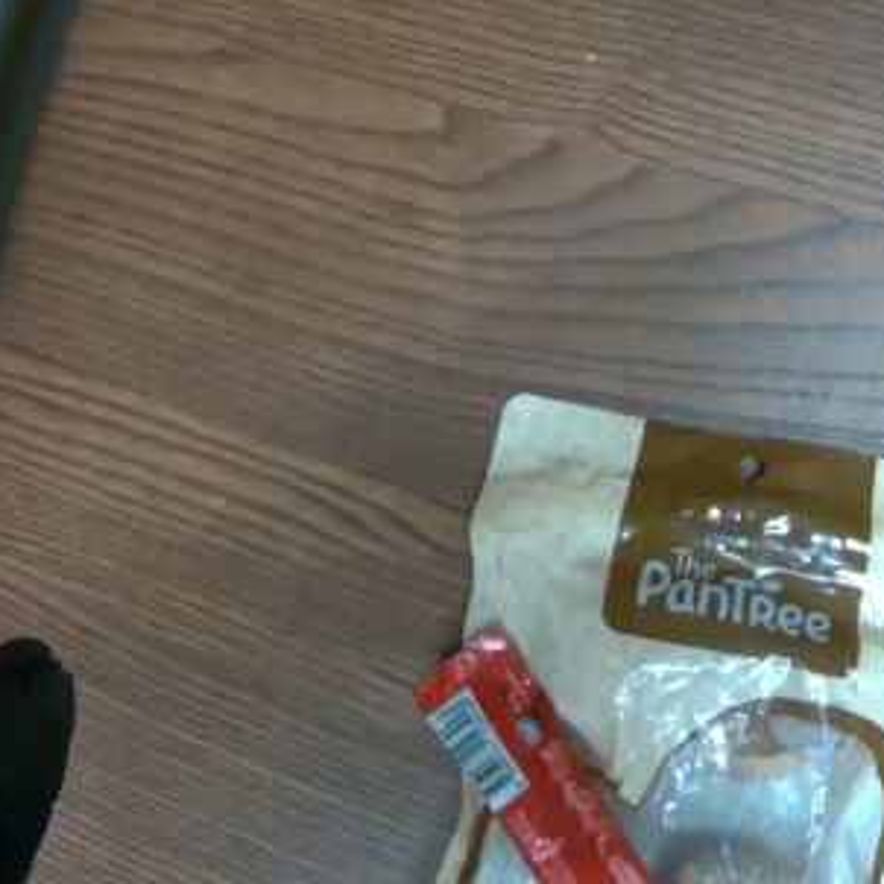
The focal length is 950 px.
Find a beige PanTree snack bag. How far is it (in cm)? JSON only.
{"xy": [744, 589], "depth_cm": 27.5}
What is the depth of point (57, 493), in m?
0.322
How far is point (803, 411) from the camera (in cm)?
28.8
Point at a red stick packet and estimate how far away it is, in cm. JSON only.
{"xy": [484, 703], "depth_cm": 27.8}
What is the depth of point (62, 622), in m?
0.317
